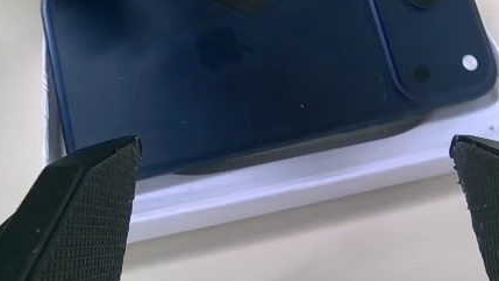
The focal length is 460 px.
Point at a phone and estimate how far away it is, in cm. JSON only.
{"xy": [364, 37], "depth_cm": 17.3}
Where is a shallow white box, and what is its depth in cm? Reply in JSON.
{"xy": [209, 201], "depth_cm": 15.4}
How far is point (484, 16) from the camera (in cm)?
21.3
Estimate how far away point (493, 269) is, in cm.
8.3
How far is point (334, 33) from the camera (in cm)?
17.1
